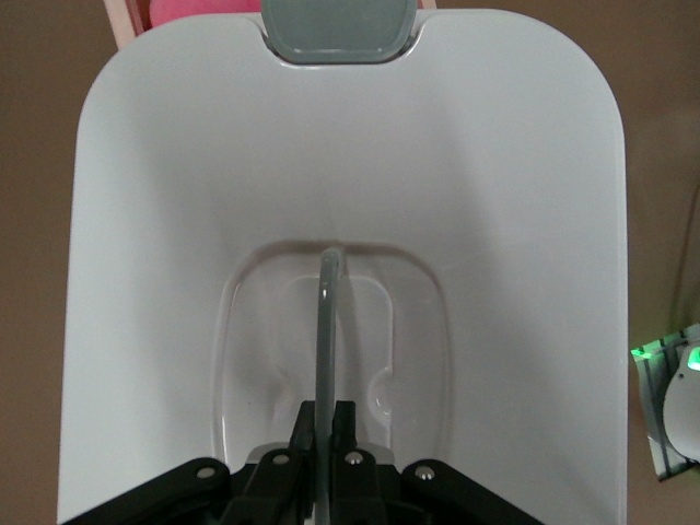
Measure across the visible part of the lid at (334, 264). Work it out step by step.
True size ≈ 22.0 cm
Opposite edges: (71, 263), (627, 267)
Size in pixels = √((627 - 71)² + (267 - 263)²) = 556 px
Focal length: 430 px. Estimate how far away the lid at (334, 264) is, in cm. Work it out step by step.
Depth = focal length · true size / size in pixels = 430 · 22.0 / 556 = 17.0 cm
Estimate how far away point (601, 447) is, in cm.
16.6
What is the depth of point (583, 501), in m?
0.166
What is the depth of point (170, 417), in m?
0.178
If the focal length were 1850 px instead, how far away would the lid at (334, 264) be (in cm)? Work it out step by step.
Depth = focal length · true size / size in pixels = 1850 · 22.0 / 556 = 73.2 cm
